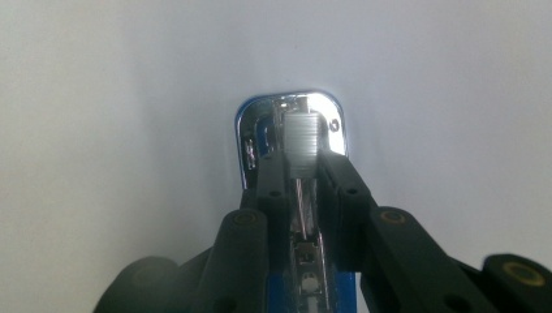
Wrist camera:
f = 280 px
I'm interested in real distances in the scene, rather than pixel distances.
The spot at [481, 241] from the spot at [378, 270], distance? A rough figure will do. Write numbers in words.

five inches

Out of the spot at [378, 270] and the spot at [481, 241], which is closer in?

the spot at [378, 270]

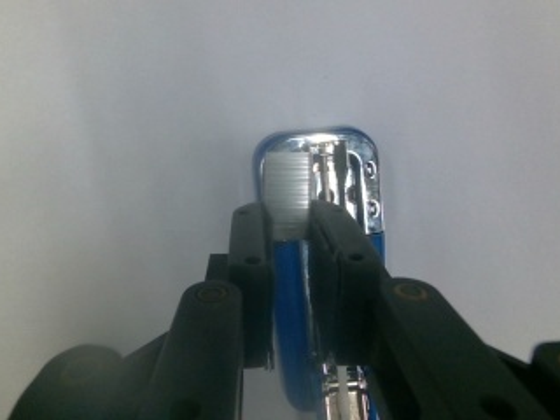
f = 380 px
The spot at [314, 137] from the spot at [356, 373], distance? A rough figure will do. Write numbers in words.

four inches

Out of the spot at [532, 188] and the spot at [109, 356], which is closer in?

the spot at [109, 356]

